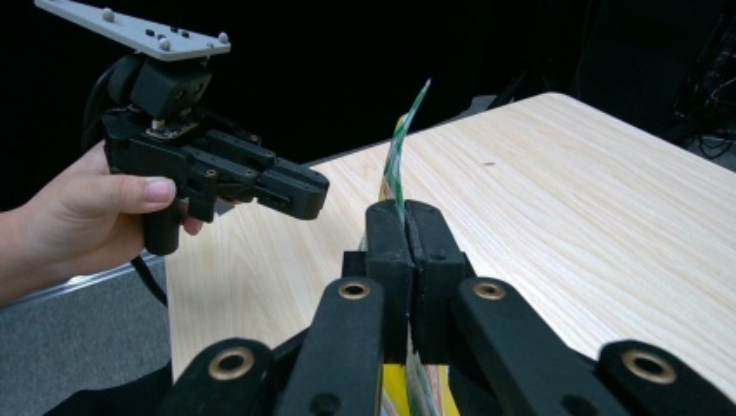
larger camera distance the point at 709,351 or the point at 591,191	point at 591,191
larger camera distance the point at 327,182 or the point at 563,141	point at 563,141
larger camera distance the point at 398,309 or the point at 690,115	point at 690,115
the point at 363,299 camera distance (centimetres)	6.8
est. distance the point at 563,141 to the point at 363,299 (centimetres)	50.1
